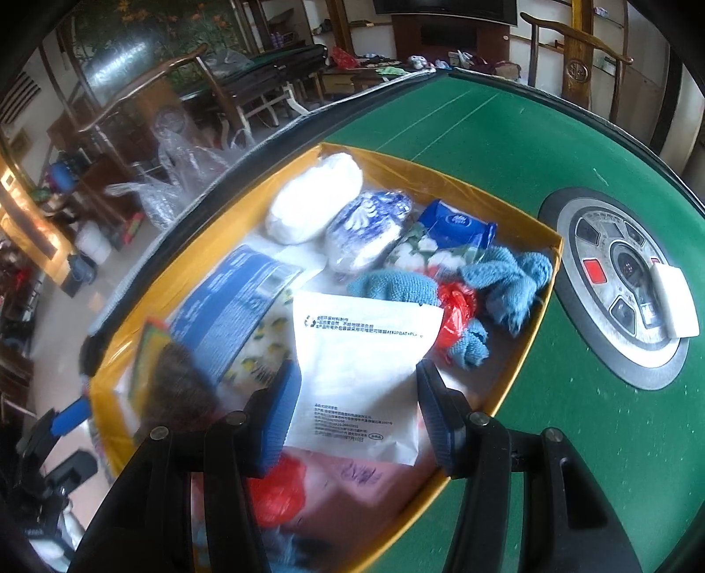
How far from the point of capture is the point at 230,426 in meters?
0.071

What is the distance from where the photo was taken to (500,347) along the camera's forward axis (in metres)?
0.135

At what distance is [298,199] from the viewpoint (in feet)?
0.608

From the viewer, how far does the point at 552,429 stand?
63mm

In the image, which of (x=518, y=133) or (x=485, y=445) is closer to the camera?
(x=485, y=445)

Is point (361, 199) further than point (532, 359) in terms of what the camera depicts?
Yes

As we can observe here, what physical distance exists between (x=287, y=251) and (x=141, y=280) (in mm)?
183

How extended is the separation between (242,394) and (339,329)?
2.74 inches

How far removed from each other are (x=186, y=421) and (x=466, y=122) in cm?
43.6

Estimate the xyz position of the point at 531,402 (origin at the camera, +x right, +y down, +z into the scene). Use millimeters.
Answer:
(107, 62, 131)

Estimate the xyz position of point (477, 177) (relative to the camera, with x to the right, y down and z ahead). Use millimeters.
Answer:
(123, -122, 233)

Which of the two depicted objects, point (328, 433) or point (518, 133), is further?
point (518, 133)

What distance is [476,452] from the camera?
0.210 feet

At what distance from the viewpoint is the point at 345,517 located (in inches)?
4.44

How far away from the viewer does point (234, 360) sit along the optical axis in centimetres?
14.8

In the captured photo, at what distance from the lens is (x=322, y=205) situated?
0.621 ft

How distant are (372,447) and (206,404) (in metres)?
0.092

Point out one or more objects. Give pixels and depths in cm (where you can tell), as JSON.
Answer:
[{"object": "table", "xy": [506, 146], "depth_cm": 25.8}, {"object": "red plastic bag", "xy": [456, 308], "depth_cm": 12.9}, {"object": "blue wipes pack", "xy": [456, 225], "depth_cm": 16.8}, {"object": "round control panel", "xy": [617, 287]}, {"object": "blue-and-white bag", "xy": [370, 229], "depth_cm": 18.0}, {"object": "white pouch", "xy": [365, 366], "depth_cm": 11.6}]
